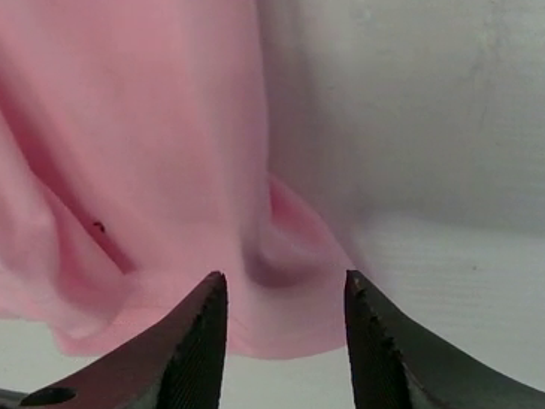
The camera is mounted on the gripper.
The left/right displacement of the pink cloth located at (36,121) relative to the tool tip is 74 mm left.
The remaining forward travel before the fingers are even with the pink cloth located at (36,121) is 47 mm.
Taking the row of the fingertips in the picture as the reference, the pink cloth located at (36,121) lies above it.
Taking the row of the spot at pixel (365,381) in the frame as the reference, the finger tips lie above it.
